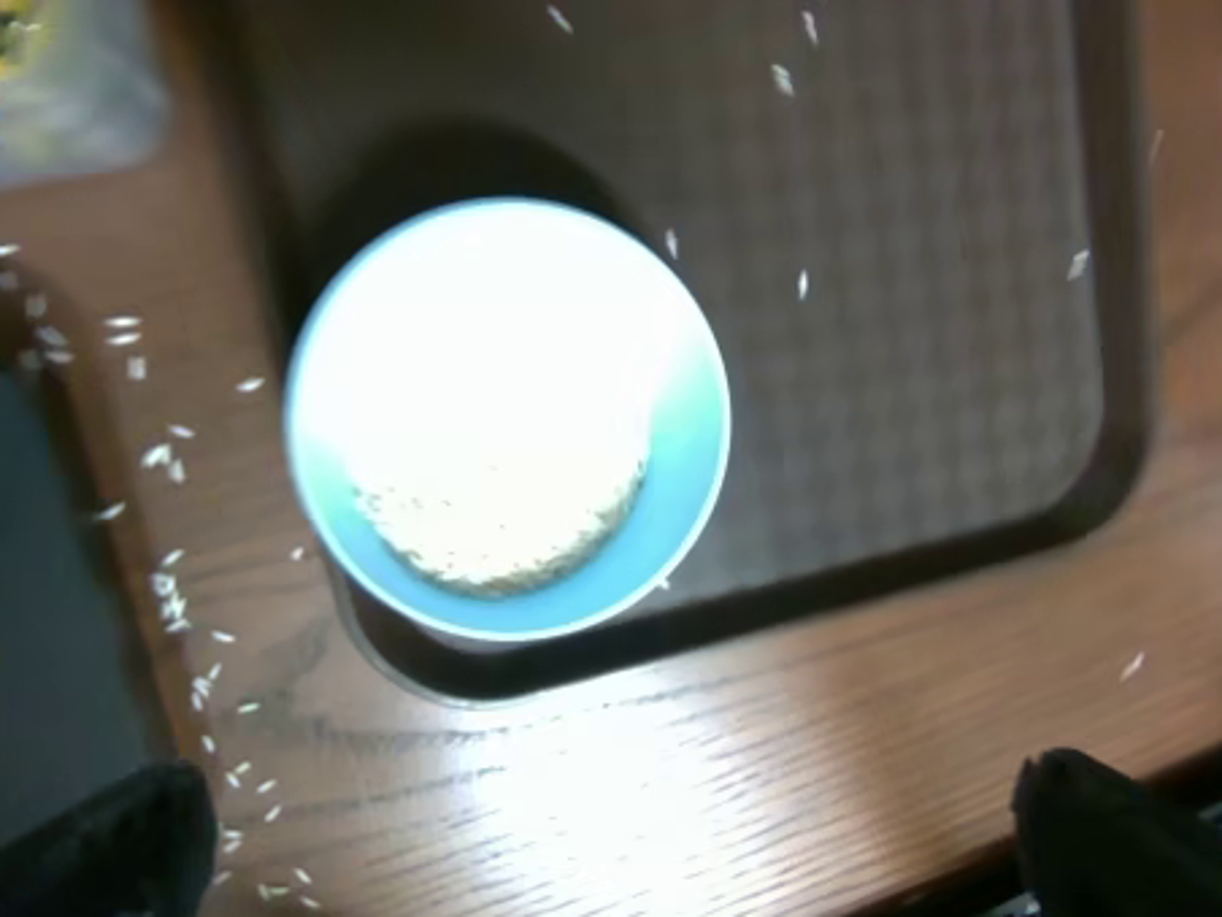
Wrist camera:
need width of the bowl at <498, 279>
(Unit: centimeters)
=> I'd put it at 12.0 cm.
